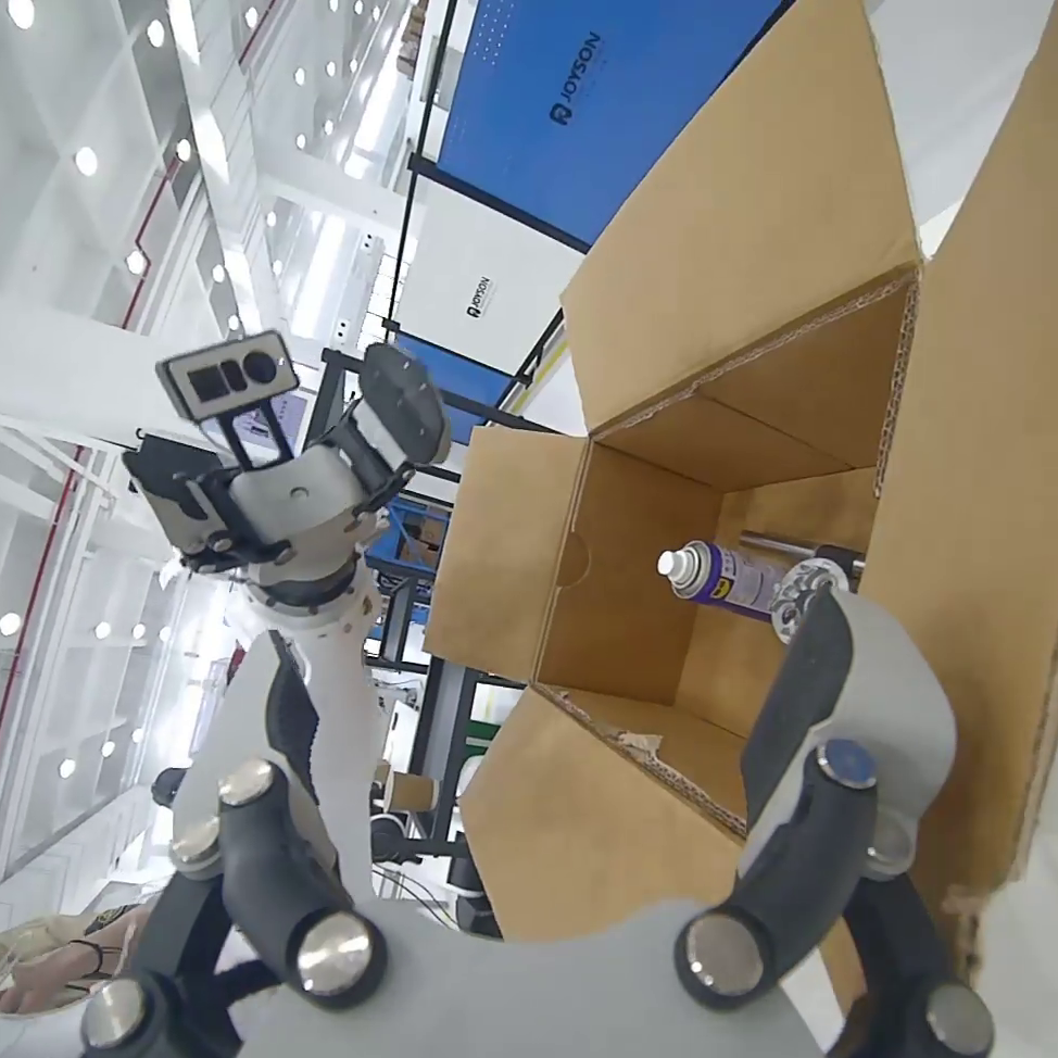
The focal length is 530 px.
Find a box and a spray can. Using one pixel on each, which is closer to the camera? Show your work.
Box: at (777, 368), depth: about 27.3 cm
Spray can: at (709, 575), depth: about 36.2 cm
Depths: 27.3 < 36.2
Closer to the camera: box
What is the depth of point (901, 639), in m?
0.084
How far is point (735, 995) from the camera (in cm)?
5.1
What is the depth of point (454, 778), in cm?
80.9
